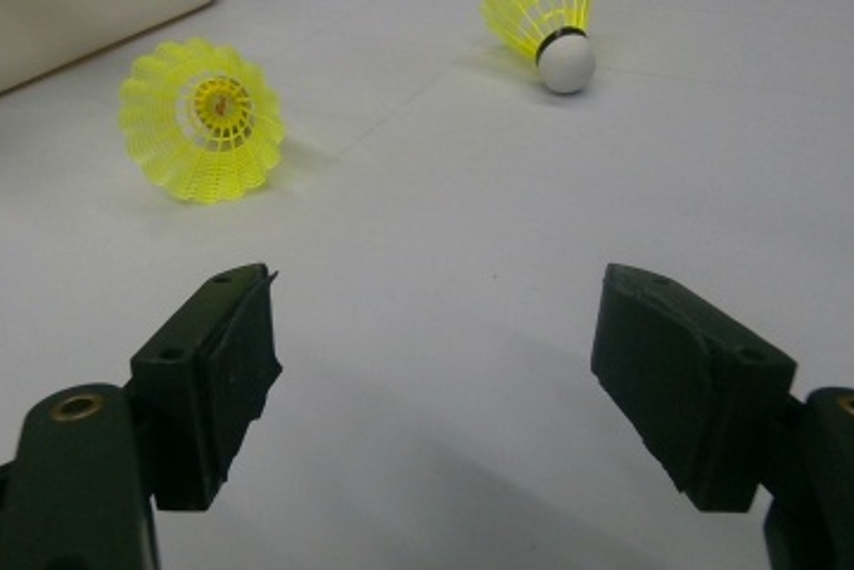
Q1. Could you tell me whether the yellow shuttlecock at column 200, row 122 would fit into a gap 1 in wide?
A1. No

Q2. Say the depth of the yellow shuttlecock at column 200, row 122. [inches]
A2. Approx. 9.7 in

